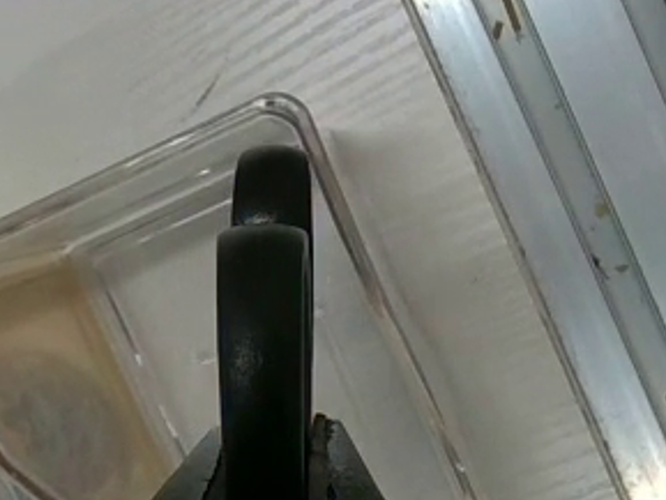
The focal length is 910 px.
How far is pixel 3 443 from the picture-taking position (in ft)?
0.543

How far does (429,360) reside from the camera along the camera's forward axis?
0.216 metres

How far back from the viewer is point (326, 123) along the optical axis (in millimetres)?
212

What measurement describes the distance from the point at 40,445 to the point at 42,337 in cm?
4.0

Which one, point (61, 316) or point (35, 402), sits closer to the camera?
point (35, 402)

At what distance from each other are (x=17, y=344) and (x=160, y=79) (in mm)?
70

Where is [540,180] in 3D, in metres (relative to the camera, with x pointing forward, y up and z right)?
(0.213, 0.016, 0.048)

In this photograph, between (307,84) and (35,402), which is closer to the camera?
(35,402)

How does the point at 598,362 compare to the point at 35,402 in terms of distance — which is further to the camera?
the point at 598,362

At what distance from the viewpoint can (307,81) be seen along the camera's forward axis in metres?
0.212

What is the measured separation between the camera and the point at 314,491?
109mm

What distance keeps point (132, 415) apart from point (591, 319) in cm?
11.2

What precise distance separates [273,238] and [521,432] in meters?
0.129

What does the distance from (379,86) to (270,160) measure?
0.310 ft

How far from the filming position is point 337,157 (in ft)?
0.699

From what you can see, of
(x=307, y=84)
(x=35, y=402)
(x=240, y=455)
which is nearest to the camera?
(x=240, y=455)

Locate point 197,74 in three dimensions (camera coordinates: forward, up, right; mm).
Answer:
(216, 41, -32)

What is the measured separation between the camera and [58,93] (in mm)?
223

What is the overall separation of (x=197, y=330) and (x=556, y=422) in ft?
0.293

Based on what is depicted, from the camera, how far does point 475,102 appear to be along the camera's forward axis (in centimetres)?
21.2

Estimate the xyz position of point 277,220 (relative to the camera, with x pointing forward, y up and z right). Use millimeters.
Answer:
(115, 4, -7)

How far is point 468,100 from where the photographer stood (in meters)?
0.212

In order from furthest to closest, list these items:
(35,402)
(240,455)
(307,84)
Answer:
(307,84) > (35,402) > (240,455)
